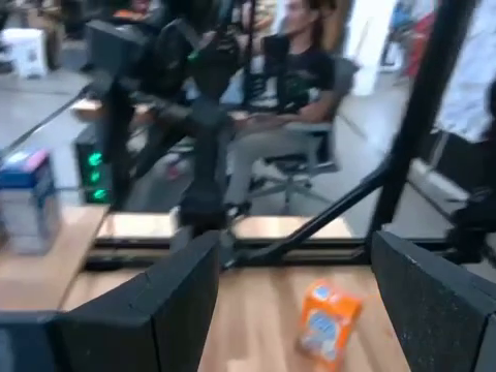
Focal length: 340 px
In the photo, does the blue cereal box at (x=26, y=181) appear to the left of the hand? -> yes
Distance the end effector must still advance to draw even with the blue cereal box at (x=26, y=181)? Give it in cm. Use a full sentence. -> Counting only the direction the gripper points, the blue cereal box at (x=26, y=181) is ahead of the jaw tips by 27.9 centimeters.
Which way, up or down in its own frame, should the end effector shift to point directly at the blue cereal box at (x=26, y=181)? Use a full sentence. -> In the tool frame, pointing straight at the blue cereal box at (x=26, y=181) requires the gripper to move down.
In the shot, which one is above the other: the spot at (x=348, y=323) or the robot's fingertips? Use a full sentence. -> The robot's fingertips appear above the spot at (x=348, y=323) in the shot.
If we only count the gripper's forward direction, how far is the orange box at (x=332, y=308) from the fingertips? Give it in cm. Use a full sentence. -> Moving straight along its axis, the tool tip reaches the level of the orange box at (x=332, y=308) after 28.1 centimeters.
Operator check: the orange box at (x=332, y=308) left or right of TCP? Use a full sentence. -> To reach the orange box at (x=332, y=308), the hand has to go right.
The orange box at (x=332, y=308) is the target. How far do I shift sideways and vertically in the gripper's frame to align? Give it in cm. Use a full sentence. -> In the tool frame, pointing the fingers straight at the orange box at (x=332, y=308) calls for a shift of 7.3 centimeters to the right and 25.7 centimeters down.
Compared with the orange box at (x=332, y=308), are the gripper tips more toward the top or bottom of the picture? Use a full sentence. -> The gripper tips are closer to the top edge than the orange box at (x=332, y=308).
